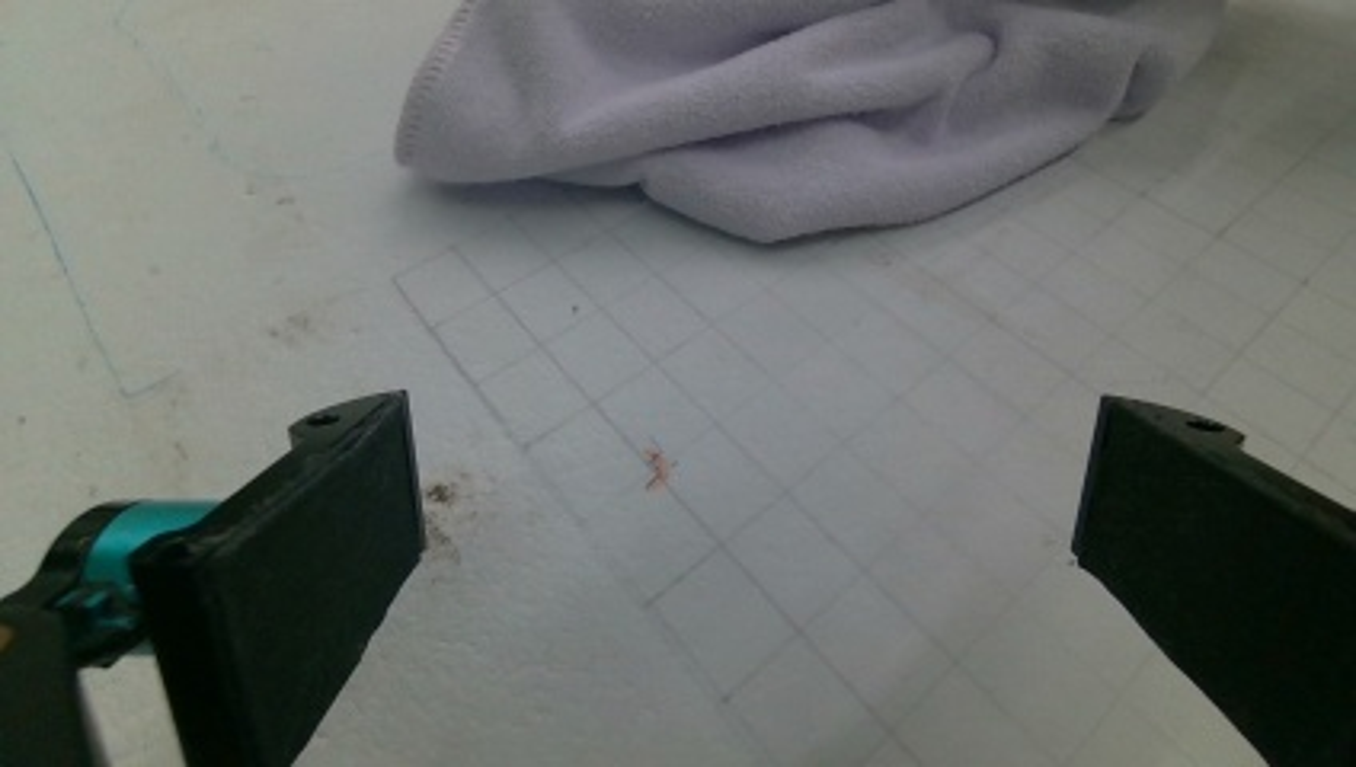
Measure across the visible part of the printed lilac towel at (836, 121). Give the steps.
Physical span ≈ 21.9 cm
Edges: (401, 121), (1101, 121)
Span in the image = 1101 − 401 = 700 px
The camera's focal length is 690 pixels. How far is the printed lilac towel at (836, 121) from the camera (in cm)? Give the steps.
Depth = focal length × physical span ÷ span in the image = 690 × 21.9 ÷ 700 = 21.6 cm
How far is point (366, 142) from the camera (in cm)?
23.3
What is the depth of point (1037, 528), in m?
0.149
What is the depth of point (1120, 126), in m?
0.239
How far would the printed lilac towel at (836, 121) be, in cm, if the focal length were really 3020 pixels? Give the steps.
Depth = focal length × physical span ÷ span in the image = 3020 × 21.9 ÷ 700 = 94.5 cm
